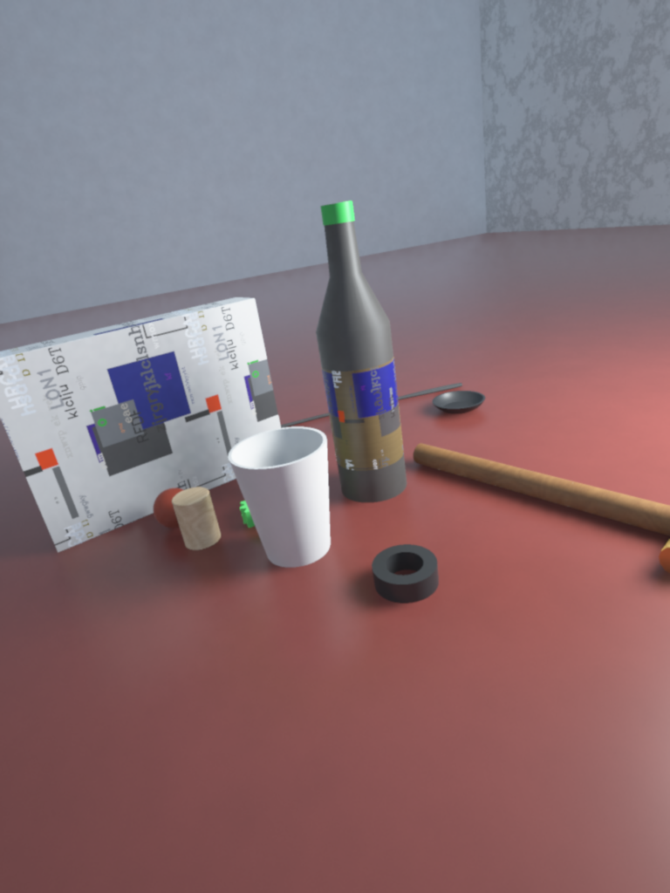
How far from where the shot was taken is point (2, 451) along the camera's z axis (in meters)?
0.93

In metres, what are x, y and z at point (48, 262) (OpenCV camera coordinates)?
(-1.679, -1.076, 3.103)

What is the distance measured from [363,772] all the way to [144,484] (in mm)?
420

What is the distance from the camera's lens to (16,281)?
307.6cm

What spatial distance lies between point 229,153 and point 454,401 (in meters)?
3.10

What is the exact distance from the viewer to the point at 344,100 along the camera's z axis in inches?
133.20

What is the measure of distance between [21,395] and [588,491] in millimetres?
553

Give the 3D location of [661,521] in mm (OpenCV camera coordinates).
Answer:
(275, 63, 445)

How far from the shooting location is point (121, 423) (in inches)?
23.05

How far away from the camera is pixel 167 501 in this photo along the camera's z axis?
0.57m

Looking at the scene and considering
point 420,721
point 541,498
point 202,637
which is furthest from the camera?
point 541,498

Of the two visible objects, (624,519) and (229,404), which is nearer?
(624,519)

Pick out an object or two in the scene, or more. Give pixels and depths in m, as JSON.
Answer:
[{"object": "bowl", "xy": [458, 401], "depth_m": 0.813}]

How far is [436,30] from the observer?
3442 millimetres

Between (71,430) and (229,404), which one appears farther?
(229,404)

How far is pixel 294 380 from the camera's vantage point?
3.513 ft

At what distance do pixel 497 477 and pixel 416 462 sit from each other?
11.3 centimetres

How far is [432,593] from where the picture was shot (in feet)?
1.41
